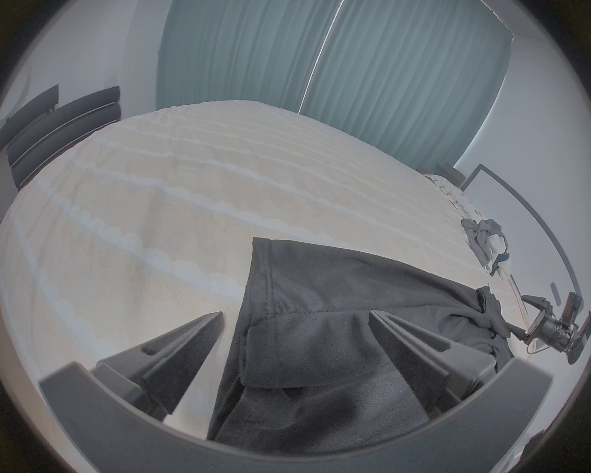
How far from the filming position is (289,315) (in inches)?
3.81

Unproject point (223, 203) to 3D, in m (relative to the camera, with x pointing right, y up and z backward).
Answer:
(-0.075, 0.035, -0.158)

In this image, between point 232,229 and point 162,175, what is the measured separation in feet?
0.406

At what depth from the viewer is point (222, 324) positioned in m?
0.089

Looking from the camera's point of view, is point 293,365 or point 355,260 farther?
point 355,260

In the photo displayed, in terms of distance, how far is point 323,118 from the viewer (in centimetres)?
119.4

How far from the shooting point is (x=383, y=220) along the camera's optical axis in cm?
24.6

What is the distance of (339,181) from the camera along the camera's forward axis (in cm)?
28.4

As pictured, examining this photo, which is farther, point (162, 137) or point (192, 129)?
point (192, 129)

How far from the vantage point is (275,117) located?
59.3cm

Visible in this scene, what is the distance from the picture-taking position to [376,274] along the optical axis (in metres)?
0.145

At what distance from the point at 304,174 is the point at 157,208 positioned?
0.700 feet

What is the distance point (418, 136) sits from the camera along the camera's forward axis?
112.7 centimetres

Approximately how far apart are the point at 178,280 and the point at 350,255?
0.476 ft

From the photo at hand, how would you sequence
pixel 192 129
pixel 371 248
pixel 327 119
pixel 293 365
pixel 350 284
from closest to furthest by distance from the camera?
pixel 293 365
pixel 350 284
pixel 371 248
pixel 192 129
pixel 327 119

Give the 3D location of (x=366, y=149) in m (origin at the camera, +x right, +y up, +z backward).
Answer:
(0.380, 0.463, -0.745)

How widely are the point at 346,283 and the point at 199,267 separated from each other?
0.118 m

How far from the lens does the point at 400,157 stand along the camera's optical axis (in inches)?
51.37

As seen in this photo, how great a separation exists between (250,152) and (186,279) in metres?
0.238

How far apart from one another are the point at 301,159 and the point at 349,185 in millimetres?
108

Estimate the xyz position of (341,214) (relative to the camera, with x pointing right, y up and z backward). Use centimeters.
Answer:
(6.3, 3.0, -21.2)

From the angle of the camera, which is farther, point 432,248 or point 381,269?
point 432,248

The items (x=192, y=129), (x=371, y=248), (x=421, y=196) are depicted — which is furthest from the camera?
(x=421, y=196)
